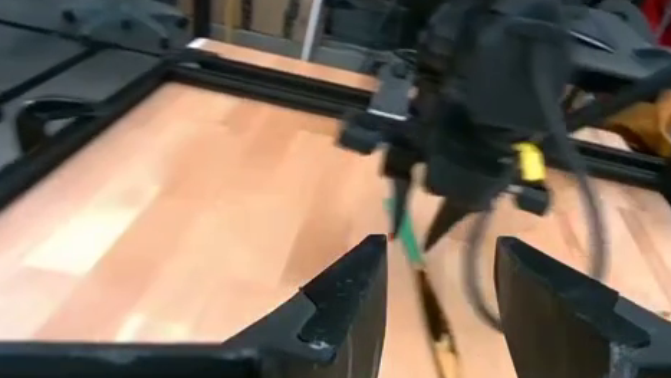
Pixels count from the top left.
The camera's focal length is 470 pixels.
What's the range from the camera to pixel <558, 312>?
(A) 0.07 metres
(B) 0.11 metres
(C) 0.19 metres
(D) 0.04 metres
A

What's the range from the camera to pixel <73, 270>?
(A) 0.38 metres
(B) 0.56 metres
A

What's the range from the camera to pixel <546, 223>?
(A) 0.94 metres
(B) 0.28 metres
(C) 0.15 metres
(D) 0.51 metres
D

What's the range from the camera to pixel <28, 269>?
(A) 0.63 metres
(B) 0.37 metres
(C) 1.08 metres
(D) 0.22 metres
B

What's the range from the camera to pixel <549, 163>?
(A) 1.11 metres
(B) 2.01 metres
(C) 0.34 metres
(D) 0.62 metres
D

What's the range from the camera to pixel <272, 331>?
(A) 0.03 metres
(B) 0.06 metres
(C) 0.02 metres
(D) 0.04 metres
B

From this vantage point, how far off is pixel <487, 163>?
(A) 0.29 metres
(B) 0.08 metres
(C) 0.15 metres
A

